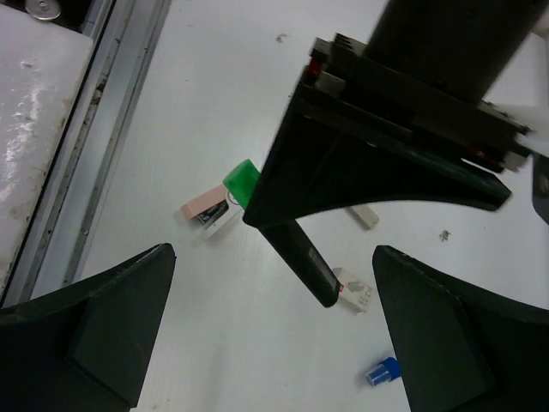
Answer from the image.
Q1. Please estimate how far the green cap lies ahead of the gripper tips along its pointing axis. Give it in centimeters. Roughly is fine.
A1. 5 centimetres.

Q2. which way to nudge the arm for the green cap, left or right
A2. Left.

